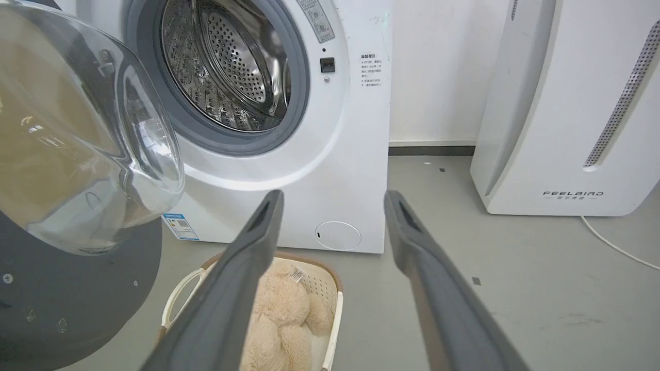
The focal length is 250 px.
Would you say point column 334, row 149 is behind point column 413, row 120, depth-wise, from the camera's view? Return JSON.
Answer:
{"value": false}
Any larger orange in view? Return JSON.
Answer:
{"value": false}
